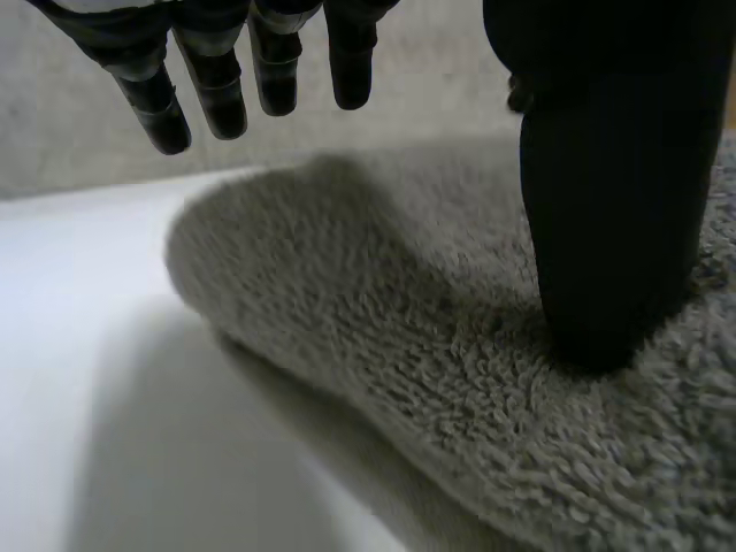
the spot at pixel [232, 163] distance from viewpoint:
65 cm.
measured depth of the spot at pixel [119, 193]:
55 cm.
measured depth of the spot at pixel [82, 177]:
57 cm.
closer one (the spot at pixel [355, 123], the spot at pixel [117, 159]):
The spot at pixel [117, 159].
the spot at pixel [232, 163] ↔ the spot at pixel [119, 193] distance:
16 cm.
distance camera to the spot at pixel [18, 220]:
46 cm.
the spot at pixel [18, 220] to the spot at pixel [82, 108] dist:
17 cm.
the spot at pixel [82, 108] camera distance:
55 cm.
